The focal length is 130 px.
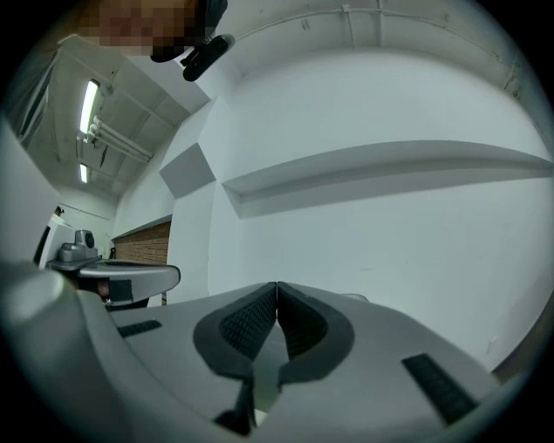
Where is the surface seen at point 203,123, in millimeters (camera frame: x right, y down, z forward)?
(-381, -509, 534)

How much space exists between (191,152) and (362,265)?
891mm

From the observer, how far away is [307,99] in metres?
0.55

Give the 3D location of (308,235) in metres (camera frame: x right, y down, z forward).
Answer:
(0.135, 0.058, 0.554)

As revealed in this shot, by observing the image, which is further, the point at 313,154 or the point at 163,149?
the point at 163,149

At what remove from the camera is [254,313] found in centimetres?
6.9

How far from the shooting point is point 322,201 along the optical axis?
567mm

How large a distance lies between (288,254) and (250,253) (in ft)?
0.63

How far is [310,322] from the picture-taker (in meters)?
0.06

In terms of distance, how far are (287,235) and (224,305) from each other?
0.53 metres

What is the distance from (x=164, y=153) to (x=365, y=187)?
7.291 ft

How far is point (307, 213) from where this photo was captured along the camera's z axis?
0.58 meters

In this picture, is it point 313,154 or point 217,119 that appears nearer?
point 313,154

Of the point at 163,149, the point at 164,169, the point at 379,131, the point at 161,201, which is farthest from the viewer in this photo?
the point at 163,149

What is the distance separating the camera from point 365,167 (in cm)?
52.3

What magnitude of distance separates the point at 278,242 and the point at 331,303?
53.3cm

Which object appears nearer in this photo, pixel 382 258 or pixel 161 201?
pixel 382 258

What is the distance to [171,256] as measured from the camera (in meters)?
0.60

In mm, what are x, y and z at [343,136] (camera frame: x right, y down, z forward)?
(259, -332, 428)

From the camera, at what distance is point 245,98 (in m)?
0.80

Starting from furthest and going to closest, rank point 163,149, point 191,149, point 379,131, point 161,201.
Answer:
point 163,149 > point 161,201 > point 191,149 > point 379,131

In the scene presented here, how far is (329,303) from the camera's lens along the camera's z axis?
0.06m

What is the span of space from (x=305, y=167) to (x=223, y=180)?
392 mm
